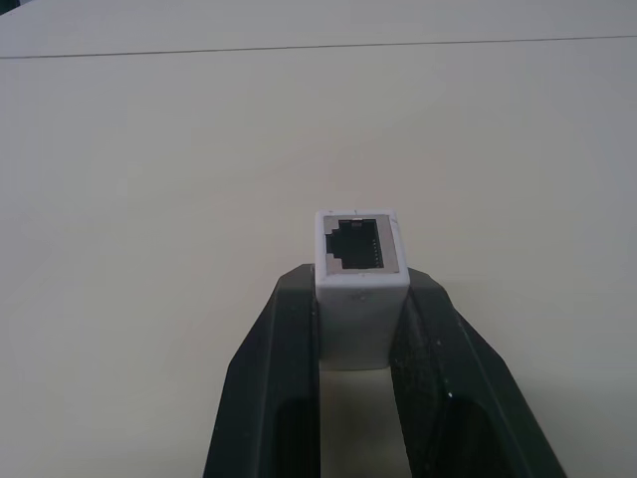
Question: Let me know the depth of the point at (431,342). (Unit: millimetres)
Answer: about 64 millimetres

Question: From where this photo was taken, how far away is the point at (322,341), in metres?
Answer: about 0.083 metres

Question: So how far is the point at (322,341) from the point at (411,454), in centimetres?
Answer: about 2.7 centimetres

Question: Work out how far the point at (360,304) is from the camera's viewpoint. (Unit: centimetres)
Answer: about 7.5 centimetres

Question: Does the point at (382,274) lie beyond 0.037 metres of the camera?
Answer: yes

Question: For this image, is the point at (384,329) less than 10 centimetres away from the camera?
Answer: yes

